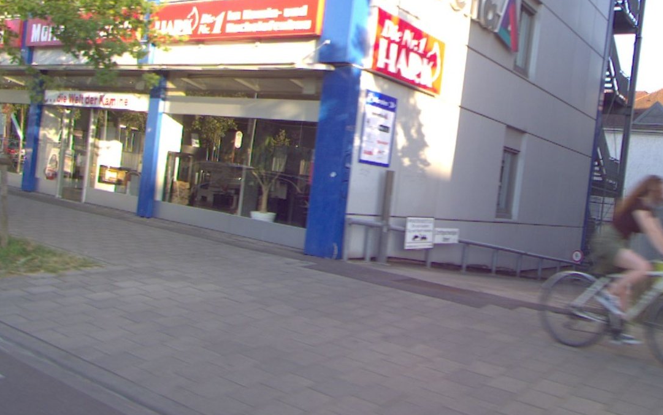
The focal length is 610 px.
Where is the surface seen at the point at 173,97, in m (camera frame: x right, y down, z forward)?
(-3.23, -2.21, 13.30)

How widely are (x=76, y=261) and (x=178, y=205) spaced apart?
212 inches

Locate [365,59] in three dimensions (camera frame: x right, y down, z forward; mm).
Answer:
(578, -2345, 9977)

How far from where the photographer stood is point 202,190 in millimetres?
22959

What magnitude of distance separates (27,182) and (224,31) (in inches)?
328

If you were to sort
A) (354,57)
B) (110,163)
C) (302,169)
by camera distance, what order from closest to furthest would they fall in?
(354,57) → (302,169) → (110,163)

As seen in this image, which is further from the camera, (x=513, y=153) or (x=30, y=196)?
(x=30, y=196)

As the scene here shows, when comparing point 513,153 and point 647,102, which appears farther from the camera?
point 647,102

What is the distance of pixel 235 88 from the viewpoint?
45.6 feet

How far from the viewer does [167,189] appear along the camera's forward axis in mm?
13601

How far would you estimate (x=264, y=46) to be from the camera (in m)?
11.1

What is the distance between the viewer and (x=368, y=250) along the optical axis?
1049 cm

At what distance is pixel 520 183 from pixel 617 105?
1237 centimetres

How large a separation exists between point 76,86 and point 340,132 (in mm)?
11793

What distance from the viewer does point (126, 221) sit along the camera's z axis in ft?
43.2

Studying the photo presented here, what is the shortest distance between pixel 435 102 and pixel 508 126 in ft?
11.5

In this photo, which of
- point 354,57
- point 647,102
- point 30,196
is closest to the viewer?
point 354,57

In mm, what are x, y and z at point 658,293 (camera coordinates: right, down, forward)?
(3128, 792, 5413)

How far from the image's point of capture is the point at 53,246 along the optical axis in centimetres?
945

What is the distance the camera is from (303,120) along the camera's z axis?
35.6 feet

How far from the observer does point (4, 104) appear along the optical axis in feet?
60.8

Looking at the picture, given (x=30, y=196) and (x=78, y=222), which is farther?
(x=30, y=196)

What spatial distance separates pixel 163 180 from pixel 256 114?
3241mm
